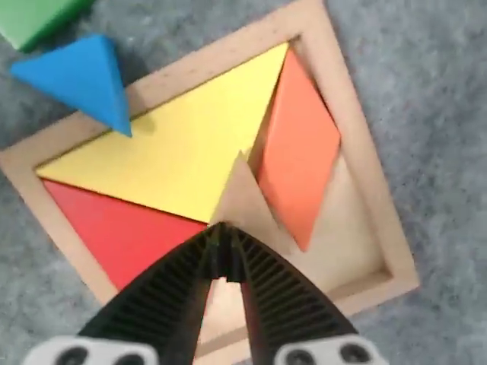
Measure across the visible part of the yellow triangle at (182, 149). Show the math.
Actual span ~ 4.1 cm
Edge pixels: (160, 106), (213, 210)
Span in the image = sqrt((213 - 160)**2 + (210 - 106)**2) = 117 px
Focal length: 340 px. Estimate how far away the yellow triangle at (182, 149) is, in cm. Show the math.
Depth = focal length * actual span / span in the image = 340 * 4.1 / 117 = 11.9 cm
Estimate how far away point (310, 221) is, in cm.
13.2
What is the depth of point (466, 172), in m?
0.137
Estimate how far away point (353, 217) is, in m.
0.139
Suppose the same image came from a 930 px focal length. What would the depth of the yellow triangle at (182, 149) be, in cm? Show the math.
Depth = focal length * actual span / span in the image = 930 * 4.1 / 117 = 32.6 cm
